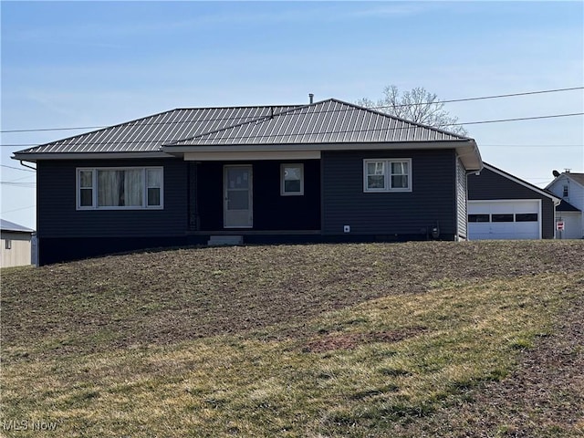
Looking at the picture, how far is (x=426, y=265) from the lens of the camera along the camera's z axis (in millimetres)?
15961

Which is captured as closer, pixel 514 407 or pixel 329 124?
pixel 514 407

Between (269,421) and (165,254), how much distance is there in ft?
40.1

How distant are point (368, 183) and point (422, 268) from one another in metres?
6.44

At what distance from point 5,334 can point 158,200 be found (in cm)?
969

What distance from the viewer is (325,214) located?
71.4ft

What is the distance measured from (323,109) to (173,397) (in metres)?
16.9

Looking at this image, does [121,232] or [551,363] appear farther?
[121,232]

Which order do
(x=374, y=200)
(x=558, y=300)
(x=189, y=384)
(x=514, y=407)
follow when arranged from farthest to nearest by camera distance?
(x=374, y=200), (x=558, y=300), (x=189, y=384), (x=514, y=407)

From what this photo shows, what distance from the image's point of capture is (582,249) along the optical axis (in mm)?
16672

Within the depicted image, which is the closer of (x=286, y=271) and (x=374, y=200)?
(x=286, y=271)

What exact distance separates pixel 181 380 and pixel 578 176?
152 ft

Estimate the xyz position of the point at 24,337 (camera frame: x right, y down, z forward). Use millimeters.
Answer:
(-4409, 1945, 13453)

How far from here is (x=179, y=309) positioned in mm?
14102

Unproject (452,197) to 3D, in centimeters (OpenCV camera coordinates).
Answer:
(421, -56, 2150)

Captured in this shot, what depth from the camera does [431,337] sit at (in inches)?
384

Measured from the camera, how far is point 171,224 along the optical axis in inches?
906

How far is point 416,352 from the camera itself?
29.7 feet

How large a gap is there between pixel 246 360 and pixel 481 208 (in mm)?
30747

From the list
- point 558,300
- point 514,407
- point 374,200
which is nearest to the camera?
point 514,407

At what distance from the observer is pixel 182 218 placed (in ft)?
75.2

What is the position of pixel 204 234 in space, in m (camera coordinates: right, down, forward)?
(-2.41, 0.42, 22.59)

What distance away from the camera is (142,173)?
23172 millimetres
